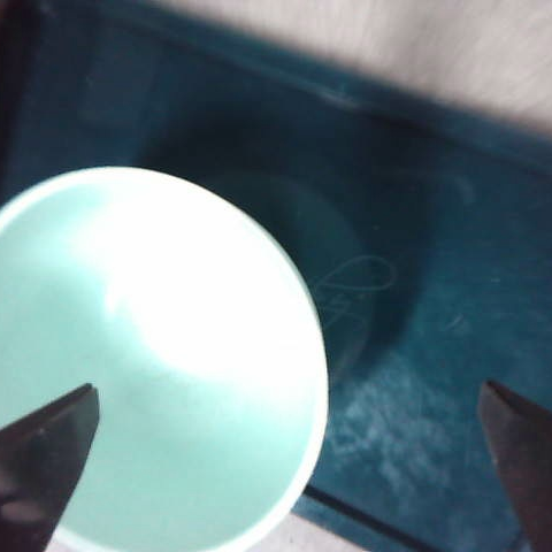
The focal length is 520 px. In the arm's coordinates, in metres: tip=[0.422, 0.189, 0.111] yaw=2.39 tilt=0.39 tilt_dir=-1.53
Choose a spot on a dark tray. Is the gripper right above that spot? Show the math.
Dark tray: at (487, 299)
Spot straight below the gripper: (309, 379)
Gap right in the image ≈ 0.049 m
Gap up in the image ≈ 0.017 m
Image right, in the arm's axes = (cos(yaw), sin(yaw)) = (cos(2.39), sin(2.39)) = (-0.731, 0.683)
Image up, in the arm's axes = (-sin(yaw), cos(yaw)) = (-0.683, -0.731)
Move = gap right * image right + gap up * image up = 0.049 * (-0.731, 0.683) + 0.017 * (-0.683, -0.731) = (-0.047, 0.021) m
New position = tip + move = (0.422, 0.189) + (-0.047, 0.021) = (0.375, 0.210) m
Length of the move = sqrt((-0.047)^2 + 0.021^2) = 0.051 m
Lined up (within 0.02 m)? 0.051 >= 0.02, so no
